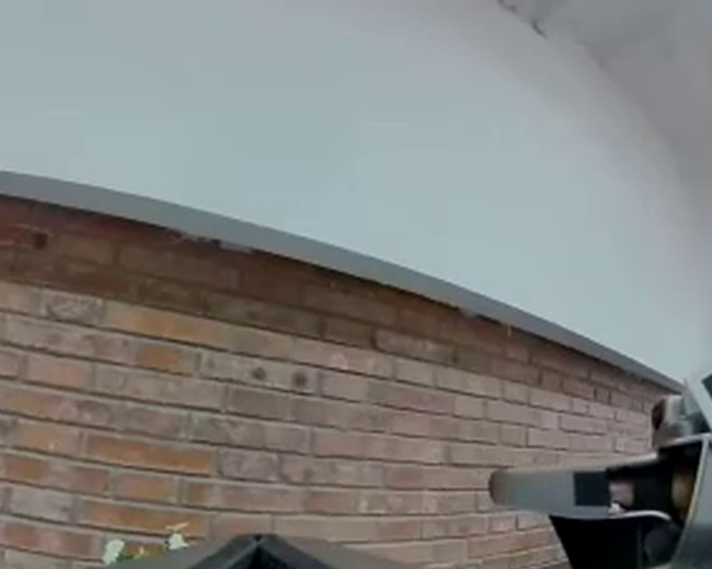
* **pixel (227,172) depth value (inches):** 23.5
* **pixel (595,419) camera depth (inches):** 49.3
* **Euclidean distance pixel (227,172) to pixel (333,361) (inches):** 16.2
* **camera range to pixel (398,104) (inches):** 33.9
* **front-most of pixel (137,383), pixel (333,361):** pixel (137,383)
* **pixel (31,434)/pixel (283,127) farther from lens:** pixel (283,127)
